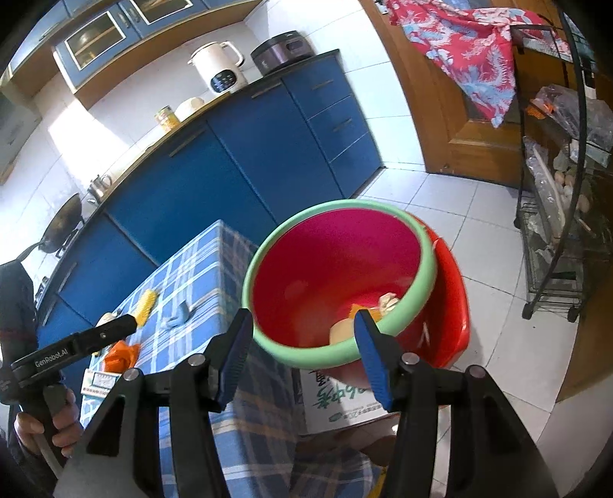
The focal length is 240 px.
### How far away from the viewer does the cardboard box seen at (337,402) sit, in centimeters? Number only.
37.1

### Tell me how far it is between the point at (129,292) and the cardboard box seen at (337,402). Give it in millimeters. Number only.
780

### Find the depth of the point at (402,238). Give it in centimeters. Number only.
30.3

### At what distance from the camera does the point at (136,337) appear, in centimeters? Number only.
34.7

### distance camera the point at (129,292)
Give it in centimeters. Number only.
67.9

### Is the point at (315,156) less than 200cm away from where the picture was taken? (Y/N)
Y

